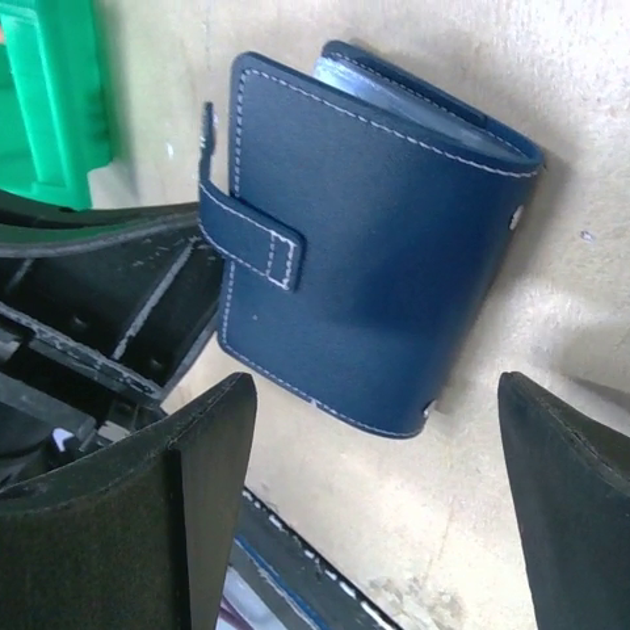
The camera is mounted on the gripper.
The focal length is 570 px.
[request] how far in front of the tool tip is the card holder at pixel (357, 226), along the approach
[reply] Around 2.6 cm
